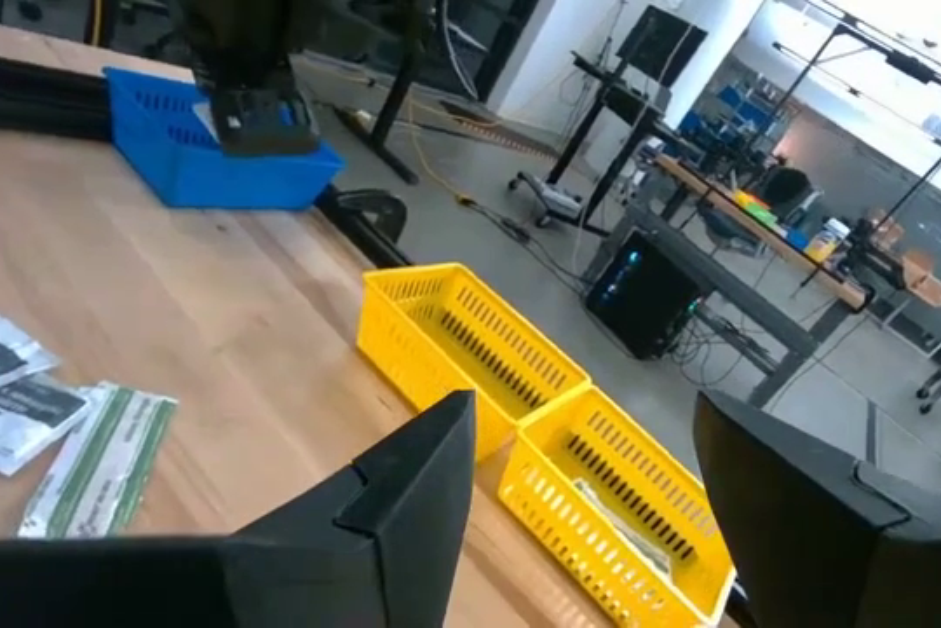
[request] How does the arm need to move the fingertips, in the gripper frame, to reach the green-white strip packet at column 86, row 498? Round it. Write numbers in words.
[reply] Twenty centimetres to the left / ten centimetres down / ten centimetres forward.
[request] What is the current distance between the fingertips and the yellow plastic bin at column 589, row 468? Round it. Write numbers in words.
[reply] Thirty-three centimetres.
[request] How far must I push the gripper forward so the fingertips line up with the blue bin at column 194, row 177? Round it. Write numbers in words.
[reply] Thirty-three centimetres.
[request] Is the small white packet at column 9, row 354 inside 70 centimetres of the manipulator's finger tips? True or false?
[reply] True.
